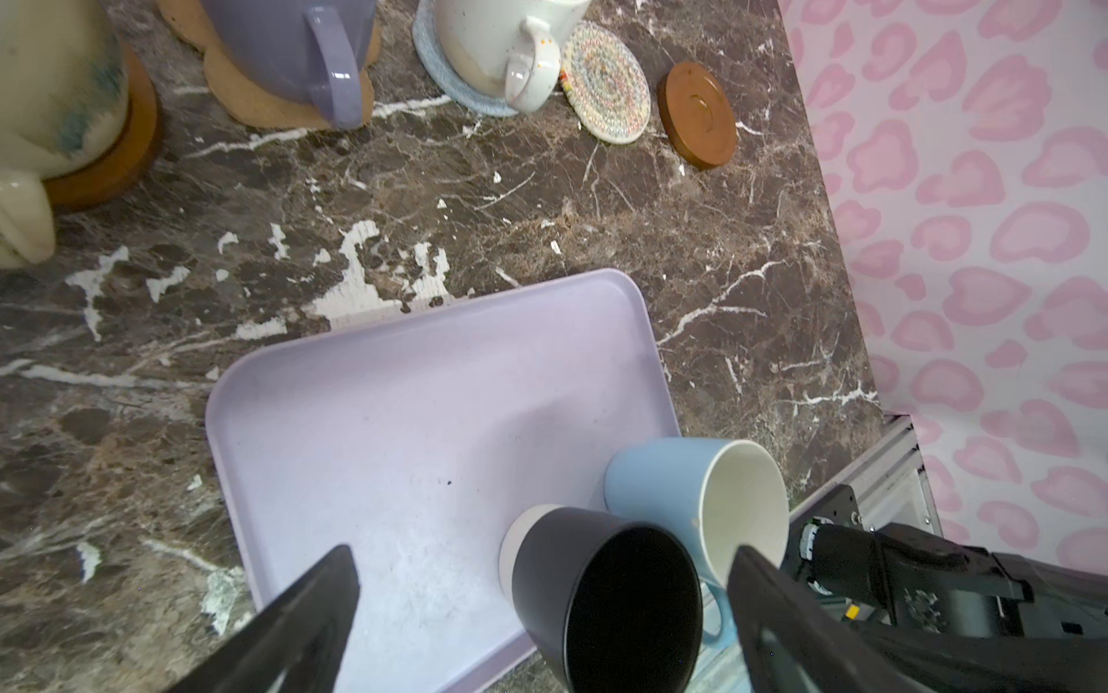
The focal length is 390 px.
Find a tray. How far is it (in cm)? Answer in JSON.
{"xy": [390, 434], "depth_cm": 24.2}
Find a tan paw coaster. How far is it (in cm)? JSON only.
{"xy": [248, 102], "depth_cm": 22.8}
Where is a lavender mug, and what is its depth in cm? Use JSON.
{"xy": [298, 44], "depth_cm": 19.1}
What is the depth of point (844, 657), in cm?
6.1
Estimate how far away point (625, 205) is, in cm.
36.5
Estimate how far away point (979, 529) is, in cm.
54.3
